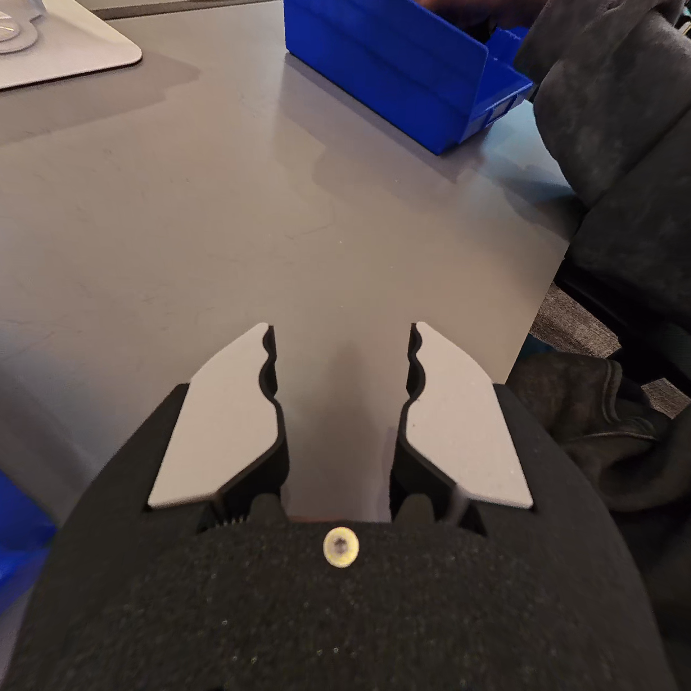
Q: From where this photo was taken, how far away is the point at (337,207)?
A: approx. 27.7cm
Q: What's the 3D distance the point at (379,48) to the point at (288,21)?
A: approx. 14.5cm
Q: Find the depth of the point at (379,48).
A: approx. 31.9cm
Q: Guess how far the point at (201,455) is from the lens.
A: approx. 6.8cm
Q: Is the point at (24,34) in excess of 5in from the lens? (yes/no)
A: yes
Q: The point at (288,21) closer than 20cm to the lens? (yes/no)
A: no
